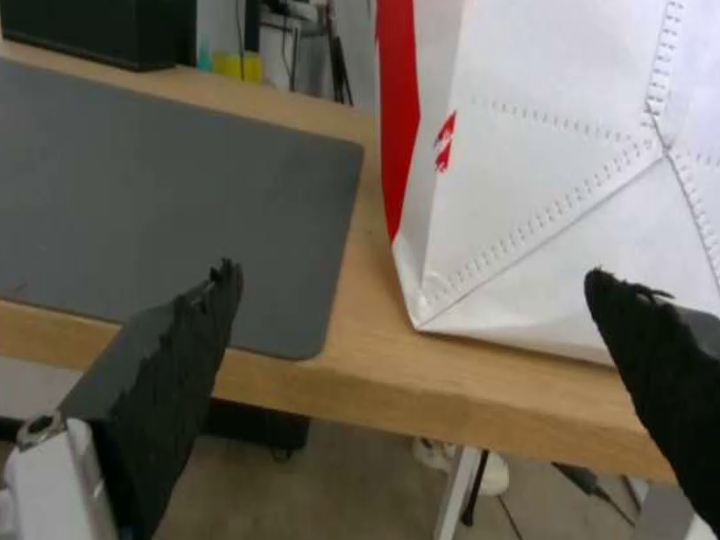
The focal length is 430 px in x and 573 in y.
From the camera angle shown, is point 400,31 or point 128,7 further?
point 128,7

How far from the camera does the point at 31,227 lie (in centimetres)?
25.0

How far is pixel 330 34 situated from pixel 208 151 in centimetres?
232.6

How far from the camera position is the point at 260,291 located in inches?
9.28

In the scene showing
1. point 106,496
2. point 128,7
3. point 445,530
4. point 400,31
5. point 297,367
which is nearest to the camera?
point 106,496

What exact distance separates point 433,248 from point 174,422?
6.05 inches

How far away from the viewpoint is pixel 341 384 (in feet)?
0.643

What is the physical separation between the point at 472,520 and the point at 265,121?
961 millimetres

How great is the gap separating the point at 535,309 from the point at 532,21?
0.105 meters

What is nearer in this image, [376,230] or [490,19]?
[490,19]

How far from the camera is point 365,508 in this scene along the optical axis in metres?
1.104

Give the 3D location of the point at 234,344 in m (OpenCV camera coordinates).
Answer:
(-0.057, 0.026, 0.196)

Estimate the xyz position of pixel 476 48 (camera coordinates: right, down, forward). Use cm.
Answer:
(5.5, -7.9, 20.0)

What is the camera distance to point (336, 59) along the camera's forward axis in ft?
8.504

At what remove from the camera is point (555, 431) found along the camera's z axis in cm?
19.7

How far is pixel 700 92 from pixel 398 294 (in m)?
0.169

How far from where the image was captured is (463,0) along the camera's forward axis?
0.198m

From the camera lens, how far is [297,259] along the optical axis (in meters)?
0.274

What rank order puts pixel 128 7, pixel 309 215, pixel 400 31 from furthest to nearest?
pixel 128 7
pixel 309 215
pixel 400 31

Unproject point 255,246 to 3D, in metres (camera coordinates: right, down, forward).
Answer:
(-0.067, -0.011, 0.277)

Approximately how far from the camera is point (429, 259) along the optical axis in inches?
8.78

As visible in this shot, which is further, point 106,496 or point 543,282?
point 543,282

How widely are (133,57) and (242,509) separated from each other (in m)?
0.779
